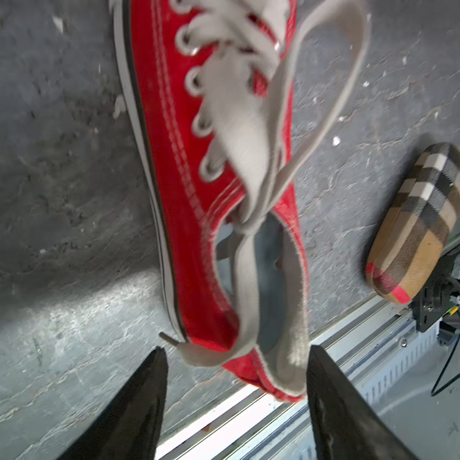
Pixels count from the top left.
Given the plaid case and the shoe at x=185, y=131, the farther one from the lens is the plaid case.
Taking its longest dimension, the plaid case measures about 15 centimeters.
The vector from the plaid case at x=412, y=237 to the shoe at x=185, y=131 has a length of 23 centimeters.
Measured across, the plaid case comes to 6 centimeters.
